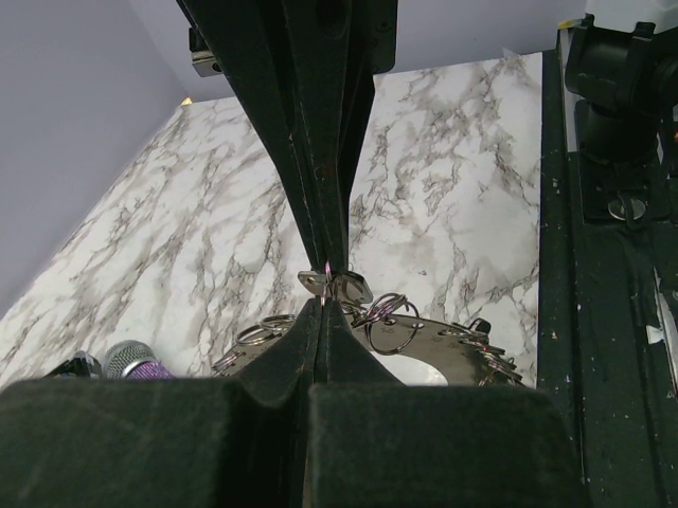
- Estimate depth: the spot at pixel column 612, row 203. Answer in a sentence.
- The z-distance from the camera to the spot at pixel column 612, row 203 is 39.9 cm.
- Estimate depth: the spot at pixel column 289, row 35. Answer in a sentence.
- The z-distance from the camera to the spot at pixel column 289, row 35 is 10.5 cm.
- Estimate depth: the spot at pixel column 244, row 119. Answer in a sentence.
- The z-distance from the camera to the spot at pixel column 244, row 119 is 76.0 cm.
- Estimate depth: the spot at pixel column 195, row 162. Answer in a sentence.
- The z-distance from the camera to the spot at pixel column 195, row 162 is 71.4 cm.
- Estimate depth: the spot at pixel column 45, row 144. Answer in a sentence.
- The z-distance from the camera to the spot at pixel column 45, row 144 is 65.6 cm.
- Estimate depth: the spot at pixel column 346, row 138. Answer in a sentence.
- The z-distance from the camera to the spot at pixel column 346, row 138 is 15.7 cm.
